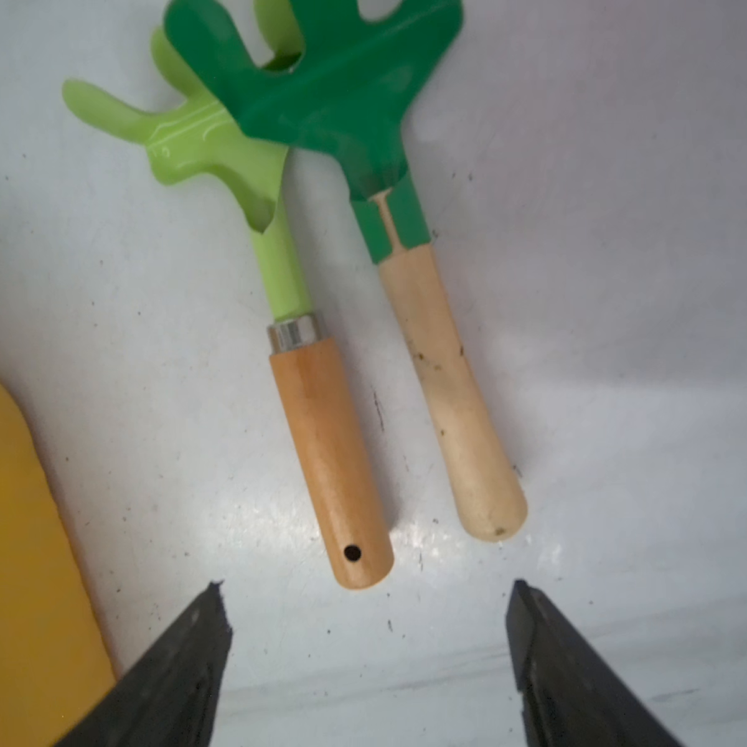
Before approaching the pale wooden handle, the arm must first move 0.9 inches to the right and 1.0 inches up.
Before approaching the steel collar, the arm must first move 1.0 inches to the left and 1.6 inches up.
